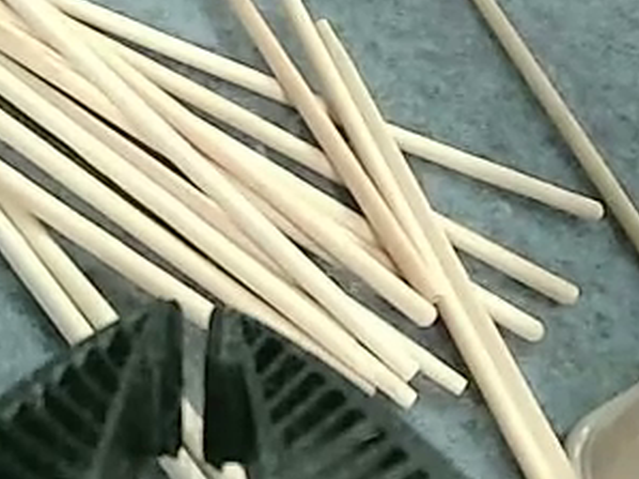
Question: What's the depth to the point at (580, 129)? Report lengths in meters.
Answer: Depth: 0.302 meters.

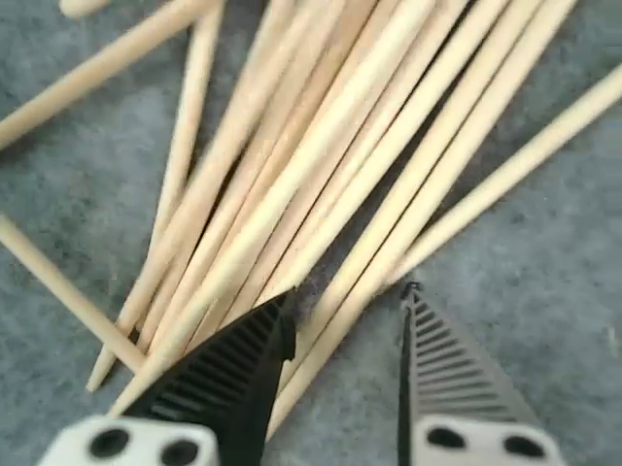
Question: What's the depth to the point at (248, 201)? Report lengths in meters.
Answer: Depth: 0.121 meters.

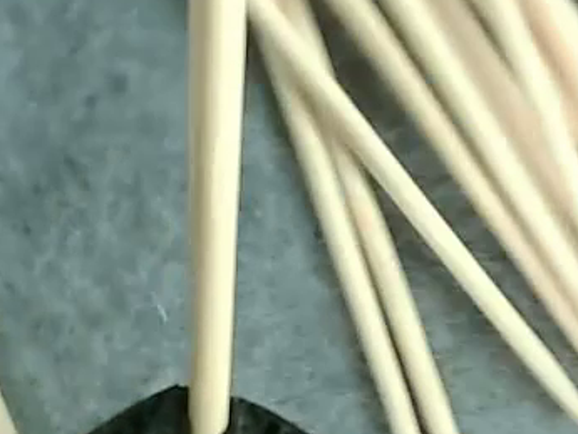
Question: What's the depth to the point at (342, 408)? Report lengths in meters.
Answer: Depth: 0.179 meters.

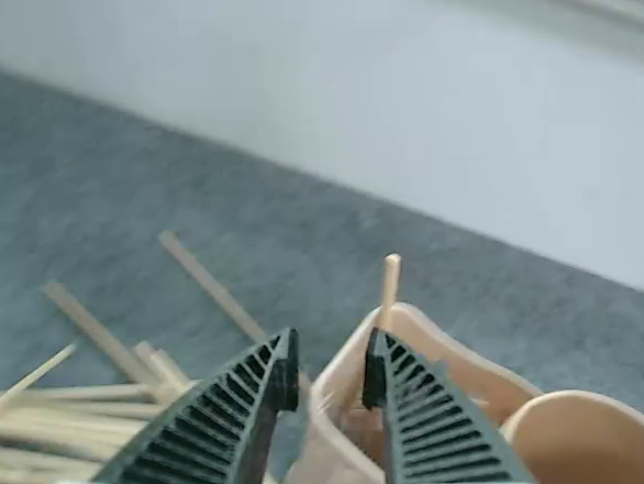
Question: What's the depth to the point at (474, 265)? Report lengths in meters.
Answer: Depth: 0.492 meters.

